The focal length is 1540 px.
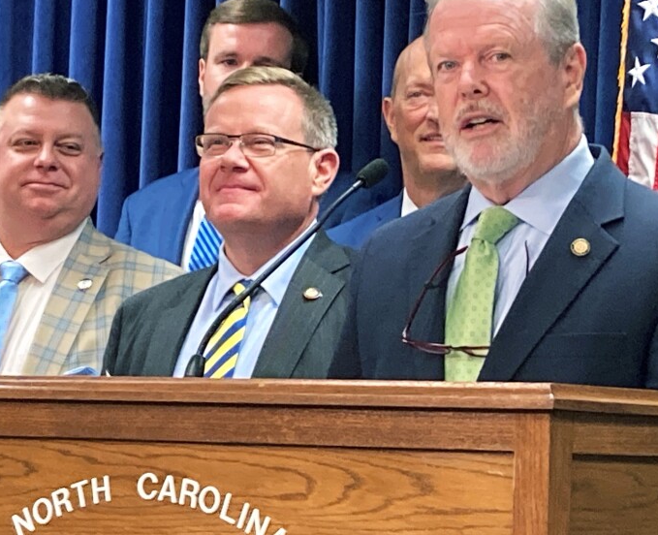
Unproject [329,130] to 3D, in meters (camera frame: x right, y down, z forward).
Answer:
(0.00, -0.29, 3.25)

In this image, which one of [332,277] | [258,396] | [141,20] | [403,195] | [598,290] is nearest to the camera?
[258,396]

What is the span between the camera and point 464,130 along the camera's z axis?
256cm

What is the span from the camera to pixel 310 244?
3.07 m

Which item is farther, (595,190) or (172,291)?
(172,291)

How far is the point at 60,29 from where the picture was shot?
187 inches

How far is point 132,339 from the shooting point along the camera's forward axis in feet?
9.92

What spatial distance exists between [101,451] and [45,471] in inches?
3.4

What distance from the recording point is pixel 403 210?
3527 mm

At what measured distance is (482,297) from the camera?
7.69ft

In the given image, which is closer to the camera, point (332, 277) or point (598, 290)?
point (598, 290)

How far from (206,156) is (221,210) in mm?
138

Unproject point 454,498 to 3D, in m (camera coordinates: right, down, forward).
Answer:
(0.14, 0.26, 1.74)

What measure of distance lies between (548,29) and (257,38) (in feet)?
4.07

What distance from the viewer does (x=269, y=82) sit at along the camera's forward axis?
324cm

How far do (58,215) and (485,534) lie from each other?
2072 millimetres

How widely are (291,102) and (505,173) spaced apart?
836 mm

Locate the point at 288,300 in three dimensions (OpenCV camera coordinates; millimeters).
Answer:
(-77, 63, 2932)

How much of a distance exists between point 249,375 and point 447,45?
0.71 m

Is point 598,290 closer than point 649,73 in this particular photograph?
Yes

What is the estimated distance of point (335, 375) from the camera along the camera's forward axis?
248 cm

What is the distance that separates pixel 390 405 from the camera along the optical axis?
1778 millimetres

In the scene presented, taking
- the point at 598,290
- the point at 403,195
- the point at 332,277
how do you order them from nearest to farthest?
the point at 598,290 < the point at 332,277 < the point at 403,195
